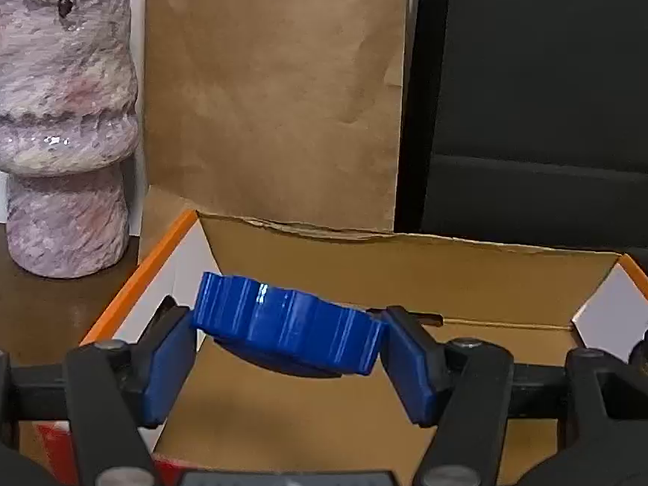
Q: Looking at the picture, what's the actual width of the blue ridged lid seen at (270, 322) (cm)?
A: Roughly 1.6 cm.
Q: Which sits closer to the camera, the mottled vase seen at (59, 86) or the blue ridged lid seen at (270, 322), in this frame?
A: The blue ridged lid is the nearer one.
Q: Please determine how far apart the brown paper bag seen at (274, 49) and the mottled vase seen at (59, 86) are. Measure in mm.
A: Roughly 161 mm in a straight line.
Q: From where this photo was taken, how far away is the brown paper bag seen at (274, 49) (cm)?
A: Close to 41.2 cm.
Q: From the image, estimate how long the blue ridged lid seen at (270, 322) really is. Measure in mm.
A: I'd guess 47 mm.
